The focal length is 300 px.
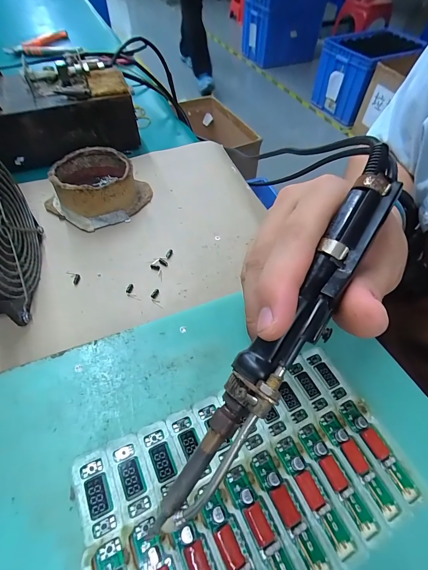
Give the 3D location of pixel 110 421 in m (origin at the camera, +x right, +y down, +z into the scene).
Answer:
(-0.058, 0.076, 0.166)

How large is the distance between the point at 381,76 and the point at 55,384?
2.119 m

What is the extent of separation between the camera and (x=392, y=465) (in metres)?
0.174

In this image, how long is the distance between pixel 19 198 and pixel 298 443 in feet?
0.971

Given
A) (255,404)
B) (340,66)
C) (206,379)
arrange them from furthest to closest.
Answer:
(340,66) > (206,379) > (255,404)

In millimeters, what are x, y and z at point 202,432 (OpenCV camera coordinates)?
(-7, 84, 170)

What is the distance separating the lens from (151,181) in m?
0.368

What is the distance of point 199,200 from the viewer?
34.9cm

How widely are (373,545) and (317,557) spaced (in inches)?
1.12

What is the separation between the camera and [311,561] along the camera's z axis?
0.473 ft

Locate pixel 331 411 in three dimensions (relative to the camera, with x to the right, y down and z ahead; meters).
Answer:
(0.074, 0.080, 0.188)

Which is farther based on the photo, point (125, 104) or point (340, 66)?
point (340, 66)

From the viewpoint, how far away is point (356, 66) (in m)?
1.761

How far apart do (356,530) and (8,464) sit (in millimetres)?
178

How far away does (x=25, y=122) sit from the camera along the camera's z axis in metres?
0.341

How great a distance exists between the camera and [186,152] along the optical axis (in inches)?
15.97

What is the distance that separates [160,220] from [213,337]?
16.9 cm

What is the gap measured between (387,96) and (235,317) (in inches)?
76.12

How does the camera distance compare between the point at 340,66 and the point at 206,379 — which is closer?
the point at 206,379

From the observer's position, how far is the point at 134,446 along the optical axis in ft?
0.531

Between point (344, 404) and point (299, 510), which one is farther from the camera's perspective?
point (344, 404)

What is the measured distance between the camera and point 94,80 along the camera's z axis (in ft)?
1.196

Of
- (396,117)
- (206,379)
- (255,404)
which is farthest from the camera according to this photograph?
(396,117)
